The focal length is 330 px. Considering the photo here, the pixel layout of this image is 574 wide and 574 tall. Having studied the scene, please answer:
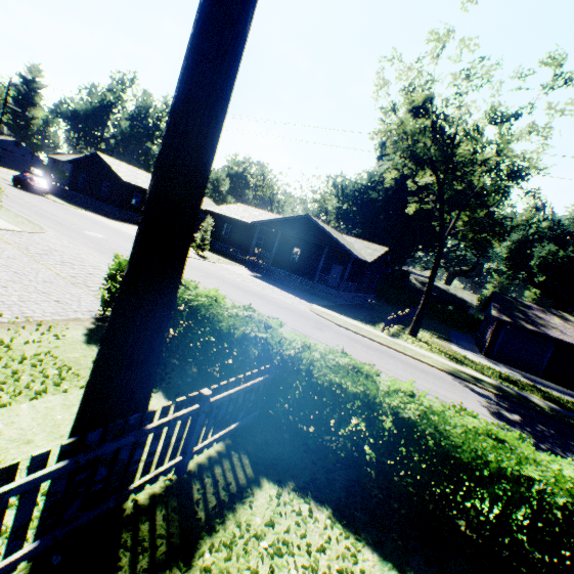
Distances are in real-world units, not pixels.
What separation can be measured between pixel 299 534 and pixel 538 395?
69.6 feet

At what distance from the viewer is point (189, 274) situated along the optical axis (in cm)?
1941

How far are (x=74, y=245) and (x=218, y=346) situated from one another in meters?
13.6

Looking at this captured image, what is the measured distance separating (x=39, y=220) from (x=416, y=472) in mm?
24044

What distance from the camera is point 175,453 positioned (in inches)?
180

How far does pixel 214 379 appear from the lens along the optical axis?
7175 mm

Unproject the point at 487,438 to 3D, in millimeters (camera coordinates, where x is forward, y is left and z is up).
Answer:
(5404, -3188, -2399)

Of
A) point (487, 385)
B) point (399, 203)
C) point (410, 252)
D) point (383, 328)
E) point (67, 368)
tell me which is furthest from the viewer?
point (410, 252)

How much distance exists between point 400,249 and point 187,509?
52962 mm

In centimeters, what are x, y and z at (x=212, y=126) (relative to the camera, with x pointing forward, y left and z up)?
(344, 81, 173)

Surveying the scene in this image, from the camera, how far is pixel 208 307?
756cm

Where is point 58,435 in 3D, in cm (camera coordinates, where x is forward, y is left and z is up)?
(468, 325, -211)

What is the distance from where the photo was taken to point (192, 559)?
373 cm

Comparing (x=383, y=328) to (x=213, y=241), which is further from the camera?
(x=213, y=241)

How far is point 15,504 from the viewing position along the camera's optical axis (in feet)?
11.7

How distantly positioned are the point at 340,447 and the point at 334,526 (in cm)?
122

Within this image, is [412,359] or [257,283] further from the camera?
[257,283]

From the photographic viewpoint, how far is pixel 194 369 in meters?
8.02

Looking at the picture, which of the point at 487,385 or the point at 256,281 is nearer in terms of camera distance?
the point at 487,385

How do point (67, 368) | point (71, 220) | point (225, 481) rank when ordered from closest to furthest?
point (225, 481), point (67, 368), point (71, 220)

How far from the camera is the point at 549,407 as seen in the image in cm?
1707

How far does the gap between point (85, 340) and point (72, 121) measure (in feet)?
307

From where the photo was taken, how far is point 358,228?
180 feet
